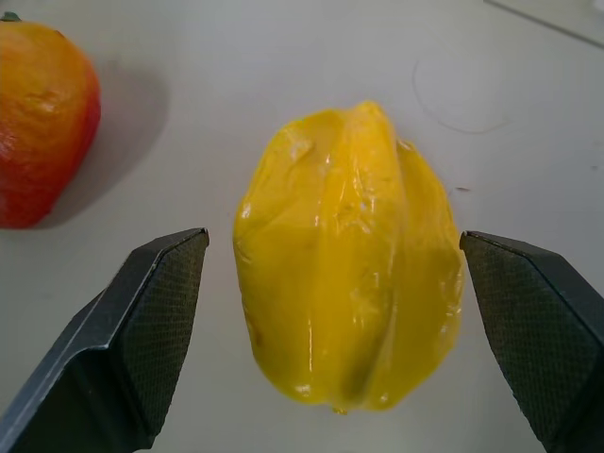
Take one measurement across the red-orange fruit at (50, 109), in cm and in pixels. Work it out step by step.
Real span ≈ 6.6 cm
Opposite edges: (50, 28), (50, 210)
Apparent span = 210 - 28 = 182 px
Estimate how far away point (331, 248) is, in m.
0.085
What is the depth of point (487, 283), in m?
0.085
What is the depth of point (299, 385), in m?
0.083
